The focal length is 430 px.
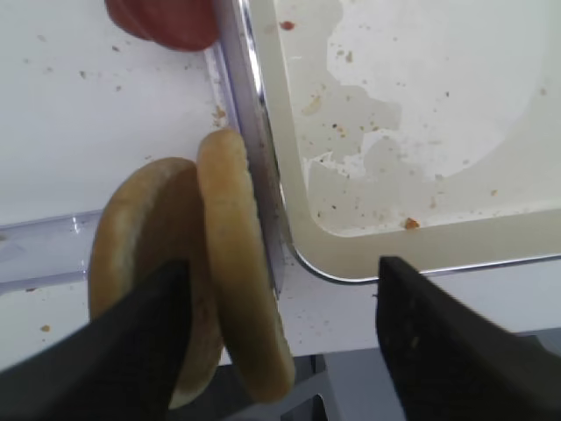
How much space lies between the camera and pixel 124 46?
0.179 metres

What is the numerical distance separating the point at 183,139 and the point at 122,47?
0.146ft

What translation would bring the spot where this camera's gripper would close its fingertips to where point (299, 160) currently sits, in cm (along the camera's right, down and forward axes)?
(0.7, -4.1, 7.1)

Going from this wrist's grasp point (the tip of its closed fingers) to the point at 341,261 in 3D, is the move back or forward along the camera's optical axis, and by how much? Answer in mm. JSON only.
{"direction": "forward", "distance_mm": 72}

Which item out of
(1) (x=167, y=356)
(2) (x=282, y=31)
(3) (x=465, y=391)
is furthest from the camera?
(2) (x=282, y=31)

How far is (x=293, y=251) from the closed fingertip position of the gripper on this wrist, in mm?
62

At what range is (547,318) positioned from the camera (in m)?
0.223

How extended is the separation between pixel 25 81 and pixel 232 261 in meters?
0.141

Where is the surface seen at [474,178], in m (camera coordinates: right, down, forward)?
(0.086, -0.005, 0.193)

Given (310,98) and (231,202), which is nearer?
(231,202)

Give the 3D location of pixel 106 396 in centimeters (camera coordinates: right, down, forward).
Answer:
(-2.7, 3.2, 6.7)

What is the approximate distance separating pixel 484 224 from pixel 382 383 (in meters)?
0.311

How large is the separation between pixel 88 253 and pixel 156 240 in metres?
0.097

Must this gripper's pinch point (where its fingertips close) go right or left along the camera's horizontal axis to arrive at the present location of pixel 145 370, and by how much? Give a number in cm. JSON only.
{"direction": "left", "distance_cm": 2.8}

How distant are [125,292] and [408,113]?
132 mm

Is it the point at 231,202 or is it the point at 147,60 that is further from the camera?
the point at 147,60

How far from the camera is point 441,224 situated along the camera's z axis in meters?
0.202

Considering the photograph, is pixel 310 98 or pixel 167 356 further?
pixel 310 98

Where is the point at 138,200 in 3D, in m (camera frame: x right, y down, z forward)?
(-0.043, 0.003, 0.130)

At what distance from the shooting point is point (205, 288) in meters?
0.163

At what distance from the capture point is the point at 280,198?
0.180 meters

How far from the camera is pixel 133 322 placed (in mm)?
83

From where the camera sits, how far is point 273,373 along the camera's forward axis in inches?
4.88

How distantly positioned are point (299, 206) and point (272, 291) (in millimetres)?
80

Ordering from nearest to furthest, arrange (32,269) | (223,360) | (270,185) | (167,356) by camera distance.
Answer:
(167,356), (270,185), (32,269), (223,360)

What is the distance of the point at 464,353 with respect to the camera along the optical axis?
71 mm

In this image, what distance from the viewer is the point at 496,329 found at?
8.1 cm
